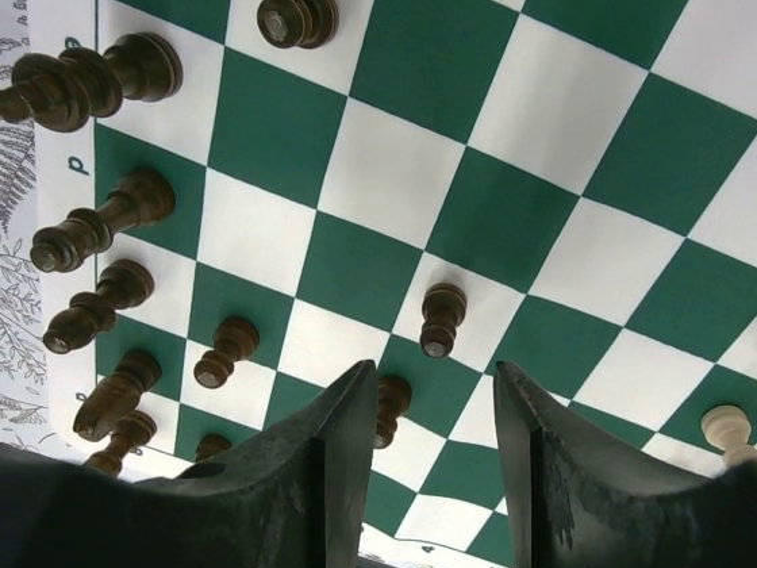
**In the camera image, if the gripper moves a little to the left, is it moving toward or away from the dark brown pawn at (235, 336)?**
toward

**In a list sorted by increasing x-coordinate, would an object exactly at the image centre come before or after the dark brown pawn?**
after

